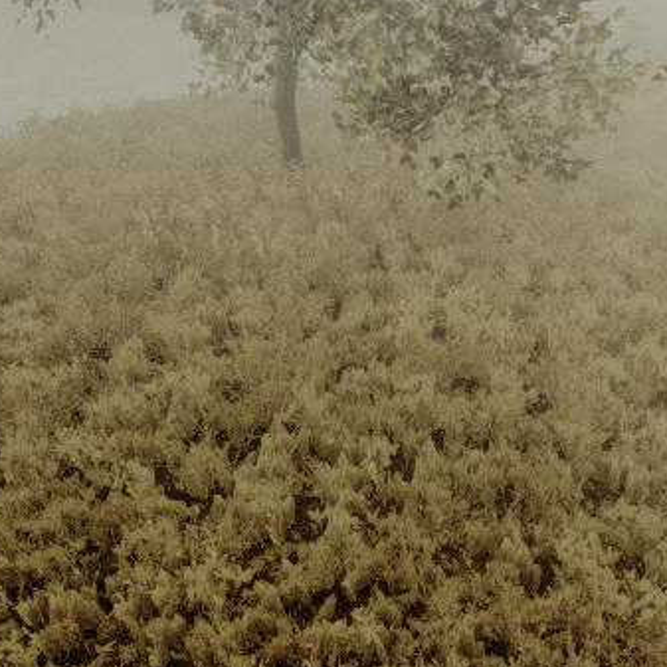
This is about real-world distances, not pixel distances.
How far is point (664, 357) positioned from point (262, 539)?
4559 millimetres

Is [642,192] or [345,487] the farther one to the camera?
[642,192]

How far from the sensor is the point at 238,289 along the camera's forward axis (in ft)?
27.6

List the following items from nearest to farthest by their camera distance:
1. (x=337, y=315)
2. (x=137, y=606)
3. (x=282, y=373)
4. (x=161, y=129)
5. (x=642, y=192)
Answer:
(x=137, y=606) → (x=282, y=373) → (x=337, y=315) → (x=642, y=192) → (x=161, y=129)

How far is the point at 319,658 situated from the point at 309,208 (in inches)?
313

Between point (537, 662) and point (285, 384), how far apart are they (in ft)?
12.1

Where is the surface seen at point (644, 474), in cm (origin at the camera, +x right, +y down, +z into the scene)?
(267, 121, 513)

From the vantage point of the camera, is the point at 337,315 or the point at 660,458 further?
the point at 337,315

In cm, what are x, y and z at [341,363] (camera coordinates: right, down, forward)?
(11, 38, 735)

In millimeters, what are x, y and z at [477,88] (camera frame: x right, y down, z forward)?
(1794, -2928, 8121)

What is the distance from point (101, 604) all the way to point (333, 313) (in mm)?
4805

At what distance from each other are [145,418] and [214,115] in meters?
11.4

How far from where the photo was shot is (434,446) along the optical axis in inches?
238

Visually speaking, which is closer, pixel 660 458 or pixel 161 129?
pixel 660 458

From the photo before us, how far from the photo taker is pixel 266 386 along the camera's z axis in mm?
6054

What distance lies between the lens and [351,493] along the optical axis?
17.1 ft

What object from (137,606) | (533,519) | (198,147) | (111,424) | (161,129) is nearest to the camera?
(137,606)

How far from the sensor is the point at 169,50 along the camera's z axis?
108ft

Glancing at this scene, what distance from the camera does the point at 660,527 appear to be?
14.9ft

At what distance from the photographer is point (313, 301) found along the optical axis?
26.5 feet

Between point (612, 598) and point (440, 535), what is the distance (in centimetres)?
128

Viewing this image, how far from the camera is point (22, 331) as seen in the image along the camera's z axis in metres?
7.62
